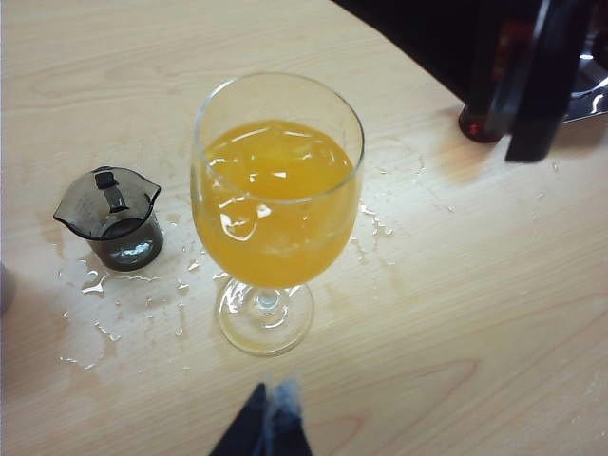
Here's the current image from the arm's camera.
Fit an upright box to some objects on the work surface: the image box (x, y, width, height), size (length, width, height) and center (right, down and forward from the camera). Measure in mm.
wine glass: [191, 73, 173, 282], [69, 68, 196], [-19, 15, 250] mm
small black measuring cup: [53, 166, 110, 106], [61, 58, 61], [-136, -4, 324] mm

